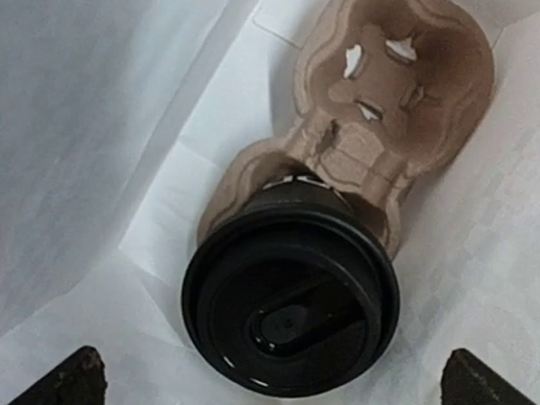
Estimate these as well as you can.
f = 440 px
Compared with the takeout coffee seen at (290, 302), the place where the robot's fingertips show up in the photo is lower.
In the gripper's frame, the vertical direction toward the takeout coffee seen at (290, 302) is down.
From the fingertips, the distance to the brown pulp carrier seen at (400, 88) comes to 21.0 cm.
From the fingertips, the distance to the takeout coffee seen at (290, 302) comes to 8.1 cm.
